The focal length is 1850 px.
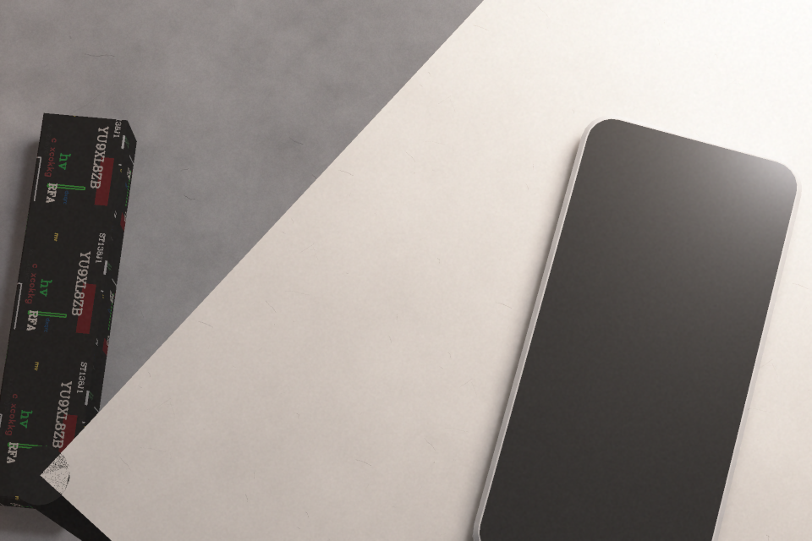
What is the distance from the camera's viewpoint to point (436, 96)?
630 mm

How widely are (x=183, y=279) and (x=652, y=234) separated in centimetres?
42.7

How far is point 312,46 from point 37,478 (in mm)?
469

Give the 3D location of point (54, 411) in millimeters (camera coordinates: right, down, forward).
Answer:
(-177, 71, 931)

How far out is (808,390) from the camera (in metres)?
0.603

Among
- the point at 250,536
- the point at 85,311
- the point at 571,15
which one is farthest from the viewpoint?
the point at 85,311

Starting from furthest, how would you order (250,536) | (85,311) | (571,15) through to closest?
(85,311)
(571,15)
(250,536)

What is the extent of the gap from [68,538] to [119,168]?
0.193 m

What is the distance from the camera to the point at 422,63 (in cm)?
101.7

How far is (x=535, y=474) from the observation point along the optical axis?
58.8 cm

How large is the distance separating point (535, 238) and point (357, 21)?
1.417 feet

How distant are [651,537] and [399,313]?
4.31 inches

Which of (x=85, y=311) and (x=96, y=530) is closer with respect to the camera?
(x=96, y=530)

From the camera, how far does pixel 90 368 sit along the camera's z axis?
0.937m

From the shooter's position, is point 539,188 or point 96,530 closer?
point 539,188

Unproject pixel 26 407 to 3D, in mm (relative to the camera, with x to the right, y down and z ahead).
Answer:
(-191, 69, 932)

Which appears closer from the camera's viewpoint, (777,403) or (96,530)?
(777,403)

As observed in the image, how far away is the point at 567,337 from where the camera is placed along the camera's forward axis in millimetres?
600

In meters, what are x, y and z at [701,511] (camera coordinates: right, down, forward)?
(0.093, 0.076, 0.585)

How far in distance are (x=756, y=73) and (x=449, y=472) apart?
6.82 inches

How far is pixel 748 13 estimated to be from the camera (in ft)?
2.092

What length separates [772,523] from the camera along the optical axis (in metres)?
0.592

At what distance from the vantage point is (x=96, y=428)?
1.971 feet
